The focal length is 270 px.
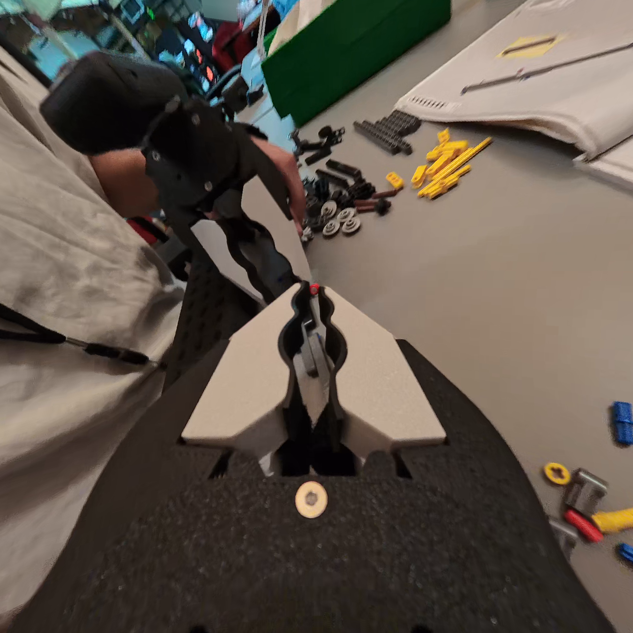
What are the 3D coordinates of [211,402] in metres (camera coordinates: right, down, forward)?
(-0.029, 0.024, 0.073)

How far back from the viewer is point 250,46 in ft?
7.256

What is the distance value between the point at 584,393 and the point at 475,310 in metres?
0.062

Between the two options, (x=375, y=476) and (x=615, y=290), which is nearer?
(x=375, y=476)

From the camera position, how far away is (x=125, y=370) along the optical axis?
0.838 feet

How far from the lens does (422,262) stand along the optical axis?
7.82 inches

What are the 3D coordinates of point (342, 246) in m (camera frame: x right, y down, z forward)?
(0.025, -0.066, 0.253)

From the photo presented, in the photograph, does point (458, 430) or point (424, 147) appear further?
point (424, 147)

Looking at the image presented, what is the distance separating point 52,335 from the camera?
202 millimetres

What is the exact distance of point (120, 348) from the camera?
24.4 cm

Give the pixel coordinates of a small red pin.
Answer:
(314,288)

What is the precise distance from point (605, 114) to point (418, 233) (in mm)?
120

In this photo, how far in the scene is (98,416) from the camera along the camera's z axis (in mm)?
219

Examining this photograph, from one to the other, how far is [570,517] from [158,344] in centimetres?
33.1

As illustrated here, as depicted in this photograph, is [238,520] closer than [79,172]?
Yes

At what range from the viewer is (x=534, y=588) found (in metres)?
0.040

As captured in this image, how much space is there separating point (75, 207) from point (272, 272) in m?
0.195

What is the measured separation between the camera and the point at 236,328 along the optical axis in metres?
0.242
